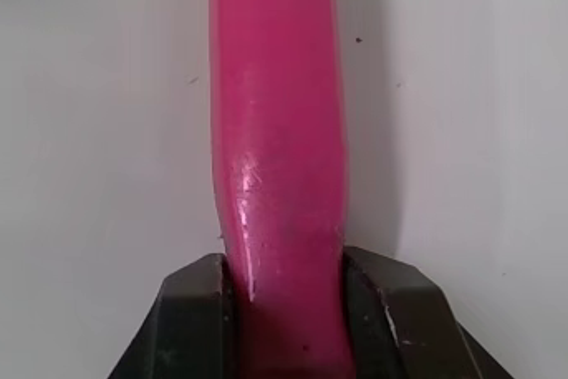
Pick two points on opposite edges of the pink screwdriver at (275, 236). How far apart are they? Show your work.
True size ≈ 1.7 cm
Endpoints: (224, 238), (342, 234)
Apparent size = √((342 - 224)² + (238 - 234)²) = 118 px
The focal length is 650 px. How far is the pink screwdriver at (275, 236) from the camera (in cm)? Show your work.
Depth = focal length × true size / apparent size = 650 × 1.7 / 118 = 9.4 cm
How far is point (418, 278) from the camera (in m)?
0.08
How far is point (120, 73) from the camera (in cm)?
11.3
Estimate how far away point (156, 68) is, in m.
0.11
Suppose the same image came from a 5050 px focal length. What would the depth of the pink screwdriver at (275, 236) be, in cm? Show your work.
Depth = focal length × true size / apparent size = 5050 × 1.7 / 118 = 72.8 cm
